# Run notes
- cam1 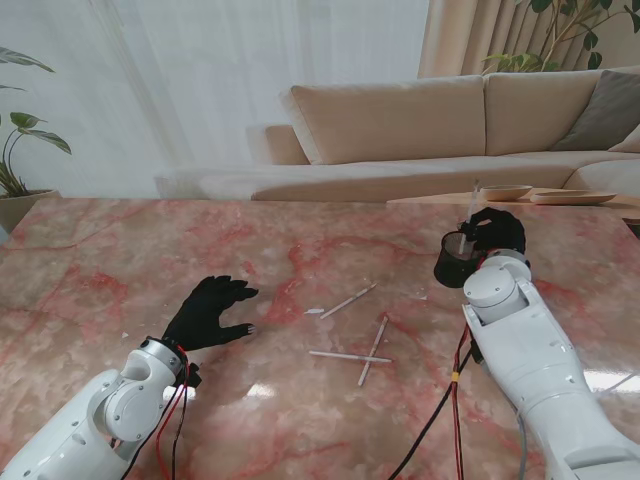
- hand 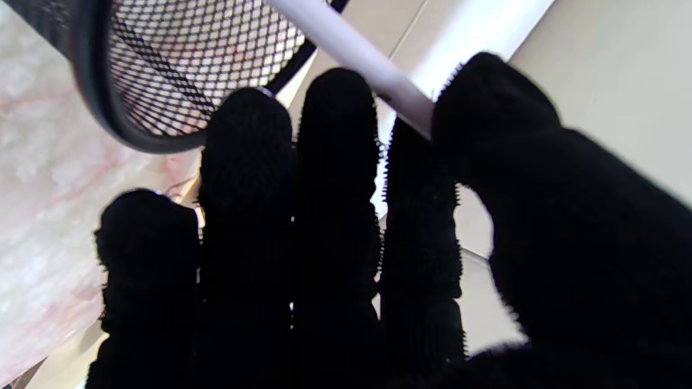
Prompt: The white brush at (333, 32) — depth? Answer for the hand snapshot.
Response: Roughly 8.9 cm.

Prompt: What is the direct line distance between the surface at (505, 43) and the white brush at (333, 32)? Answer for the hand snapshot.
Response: It comes to 22.9 cm.

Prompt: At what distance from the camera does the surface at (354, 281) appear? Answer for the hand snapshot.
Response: About 9.9 cm.

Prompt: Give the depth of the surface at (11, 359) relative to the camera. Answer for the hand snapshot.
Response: The surface at (11, 359) sits about 35.5 cm away.

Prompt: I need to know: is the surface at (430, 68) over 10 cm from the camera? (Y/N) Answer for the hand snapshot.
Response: Y

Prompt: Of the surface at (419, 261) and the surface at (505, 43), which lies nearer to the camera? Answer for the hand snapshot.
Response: The surface at (419, 261) is in front.

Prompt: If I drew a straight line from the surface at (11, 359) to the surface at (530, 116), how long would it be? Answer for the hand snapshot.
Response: About 51.6 cm, straight-line.

